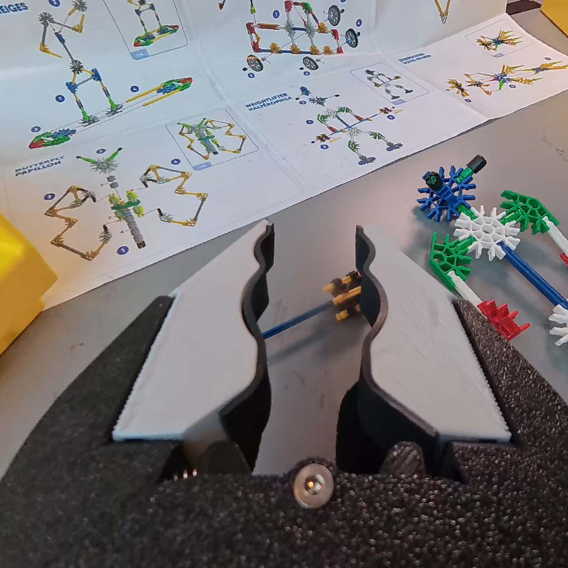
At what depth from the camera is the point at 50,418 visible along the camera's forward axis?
7.2 cm

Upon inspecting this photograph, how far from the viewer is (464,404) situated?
0.217 feet

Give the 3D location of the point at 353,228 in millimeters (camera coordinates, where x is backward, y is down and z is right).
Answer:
(-231, -38, 49)

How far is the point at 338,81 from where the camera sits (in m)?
0.34

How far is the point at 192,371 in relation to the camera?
0.257 ft

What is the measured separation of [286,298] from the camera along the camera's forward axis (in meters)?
0.20

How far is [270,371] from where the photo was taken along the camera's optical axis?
0.593ft

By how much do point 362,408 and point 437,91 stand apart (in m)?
0.35

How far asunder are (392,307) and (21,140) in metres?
0.33

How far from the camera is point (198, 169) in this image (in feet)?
0.89

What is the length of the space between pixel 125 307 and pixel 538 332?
23.0 cm

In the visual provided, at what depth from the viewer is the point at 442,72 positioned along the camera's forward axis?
13.48 inches

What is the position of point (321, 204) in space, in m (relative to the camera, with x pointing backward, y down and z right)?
(-0.245, -0.057, 0.029)

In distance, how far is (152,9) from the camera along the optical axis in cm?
28.8

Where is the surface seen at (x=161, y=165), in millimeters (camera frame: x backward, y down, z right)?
(-274, -91, -91)

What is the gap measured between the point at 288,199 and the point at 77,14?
223mm

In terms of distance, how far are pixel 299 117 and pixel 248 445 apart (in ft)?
0.87
